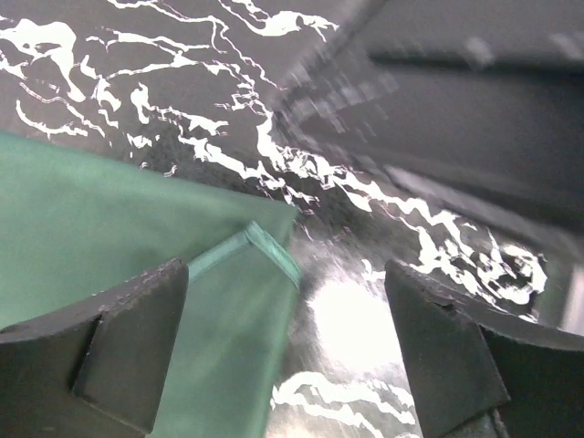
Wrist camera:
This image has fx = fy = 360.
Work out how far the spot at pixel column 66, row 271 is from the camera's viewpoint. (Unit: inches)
Approximately 7.3in.
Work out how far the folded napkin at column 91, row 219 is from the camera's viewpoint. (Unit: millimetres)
Approximately 193mm.
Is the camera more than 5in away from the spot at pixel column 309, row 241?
Yes.
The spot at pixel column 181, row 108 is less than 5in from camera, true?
No.
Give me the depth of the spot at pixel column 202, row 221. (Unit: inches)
Approximately 8.0in.
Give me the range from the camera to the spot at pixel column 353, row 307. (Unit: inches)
Approximately 8.4in.
